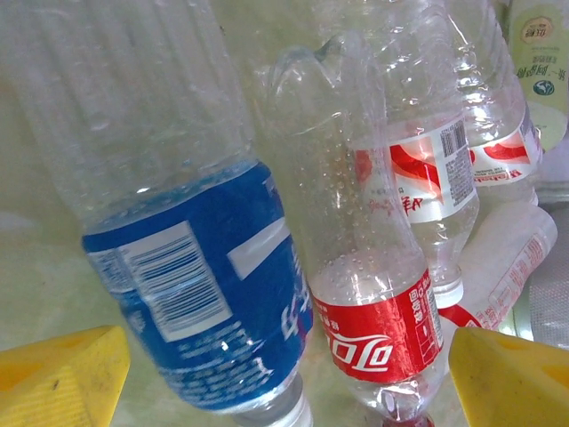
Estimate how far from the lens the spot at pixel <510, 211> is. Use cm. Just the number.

30.4

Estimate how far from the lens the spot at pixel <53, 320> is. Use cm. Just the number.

12.5

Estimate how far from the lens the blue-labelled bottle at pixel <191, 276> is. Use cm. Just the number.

9.9

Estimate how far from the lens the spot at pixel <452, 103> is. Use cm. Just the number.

19.3

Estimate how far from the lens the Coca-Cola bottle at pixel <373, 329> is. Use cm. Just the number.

16.2

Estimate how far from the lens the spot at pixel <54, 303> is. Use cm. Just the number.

12.5

